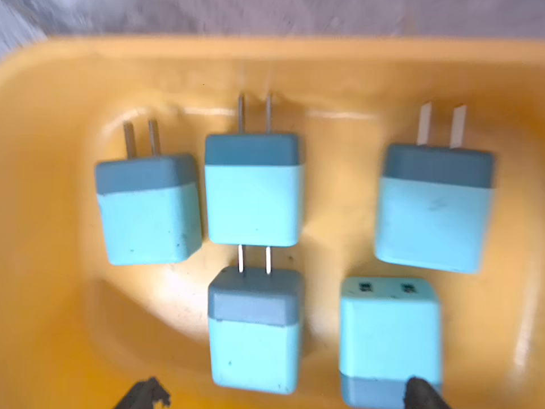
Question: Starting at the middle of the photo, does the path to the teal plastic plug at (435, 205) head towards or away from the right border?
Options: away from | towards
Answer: towards

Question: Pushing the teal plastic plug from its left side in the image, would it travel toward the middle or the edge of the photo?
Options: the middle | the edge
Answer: the edge

